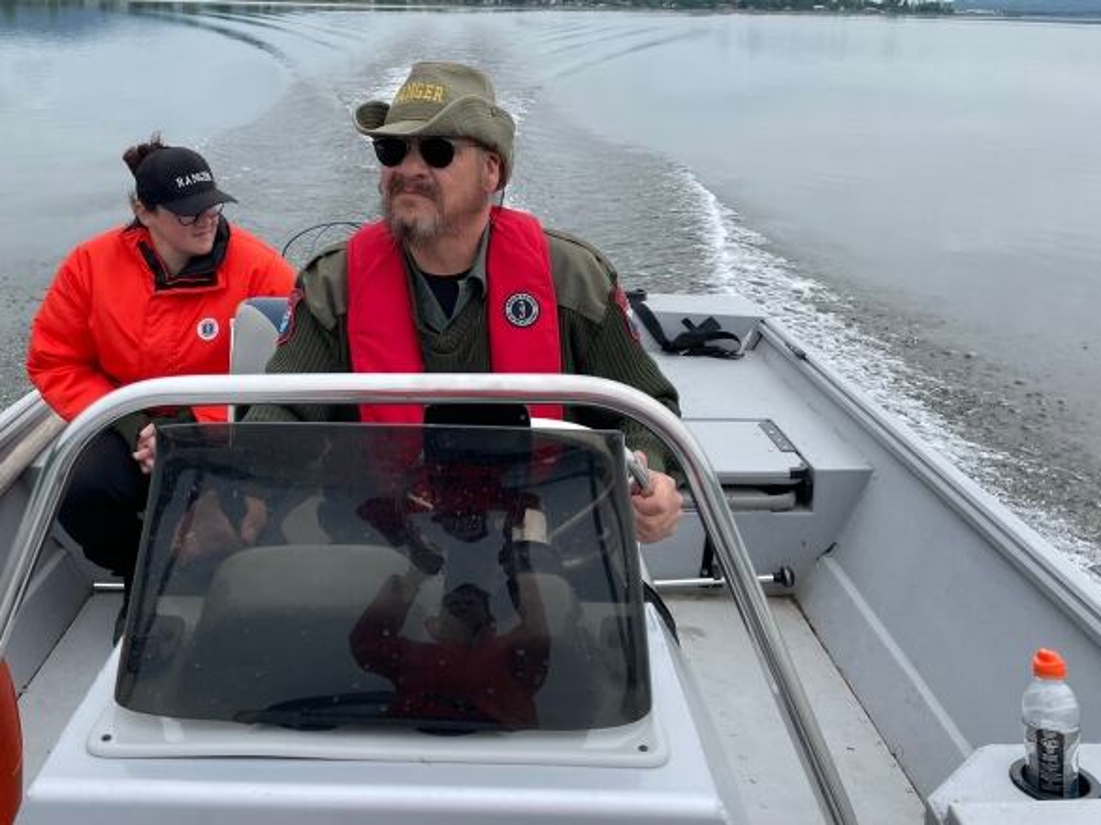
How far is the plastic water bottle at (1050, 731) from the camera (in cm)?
127.0
